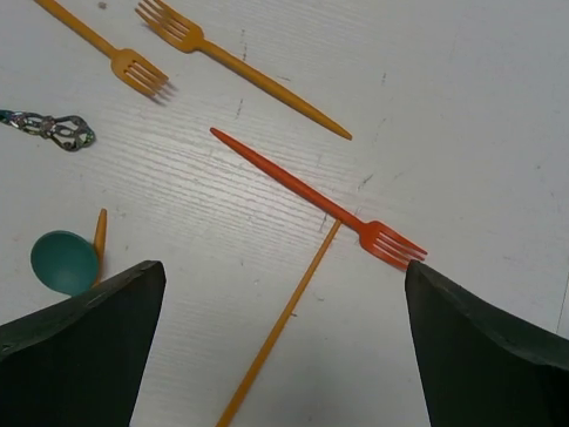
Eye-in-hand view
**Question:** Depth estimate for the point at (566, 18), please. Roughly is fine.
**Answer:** Approximately 35 centimetres.

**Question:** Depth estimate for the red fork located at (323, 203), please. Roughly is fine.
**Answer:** Approximately 33 centimetres.

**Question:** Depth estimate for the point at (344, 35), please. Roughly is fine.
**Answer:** Approximately 35 centimetres.

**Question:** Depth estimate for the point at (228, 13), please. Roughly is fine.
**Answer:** Approximately 35 centimetres.

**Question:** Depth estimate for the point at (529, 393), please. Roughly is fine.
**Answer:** Approximately 7 centimetres.

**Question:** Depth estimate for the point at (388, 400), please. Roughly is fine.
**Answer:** Approximately 32 centimetres.

